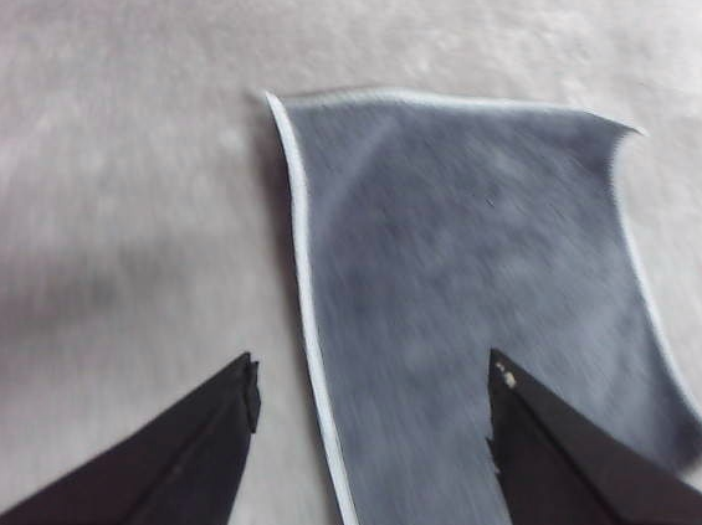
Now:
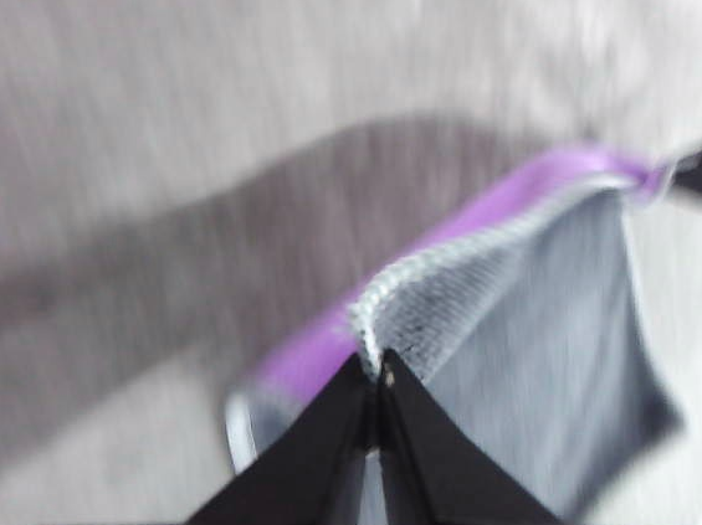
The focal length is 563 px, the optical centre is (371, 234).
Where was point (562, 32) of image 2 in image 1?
[551, 106]
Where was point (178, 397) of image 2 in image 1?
[261, 274]
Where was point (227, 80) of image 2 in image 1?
[301, 101]
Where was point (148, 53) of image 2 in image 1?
[257, 81]
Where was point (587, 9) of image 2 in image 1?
[574, 94]
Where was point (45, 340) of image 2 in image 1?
[191, 216]
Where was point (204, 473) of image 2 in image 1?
[274, 329]
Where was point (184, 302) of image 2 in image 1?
[268, 218]
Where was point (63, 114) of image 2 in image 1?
[212, 104]
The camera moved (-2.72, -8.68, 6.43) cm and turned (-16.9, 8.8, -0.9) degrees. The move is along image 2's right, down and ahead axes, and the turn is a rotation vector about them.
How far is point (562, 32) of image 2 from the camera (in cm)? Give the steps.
In image 1: (551, 106)
Lens distortion: small
With the camera's turn undone = (551, 106) rotated by (16.9, -8.8, 0.9) degrees = (478, -76)
Parallax in y = -76 - 32 = -108 px
Pixels from centre = -76 - 234 = -310 px
Depth = (focal length * move down - pixels from centre * move ahead) / parallax = (563 * (-8.68) - (-310) * 6.43) / (-108) = (-4886.84 - (-1993.3)) / (-108) = -2893.54 / (-108) = 26.8 cm
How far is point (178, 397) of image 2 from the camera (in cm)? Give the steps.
In image 1: (261, 274)
Lens distortion: small
With the camera's turn undone = (261, 274) rotated by (16.9, -8.8, 0.9) degrees = (164, 101)
Parallax in y = 101 - 397 = -296 px
Pixels from centre = 101 - 234 = -133 px
Depth = (focal length * move down - pixels from centre * move ahead) / parallax = (563 * (-8.68) - (-133) * 6.43) / (-296) = (-4886.84 - (-855.19)) / (-296) = -4031.65 / (-296) = 13.6 cm
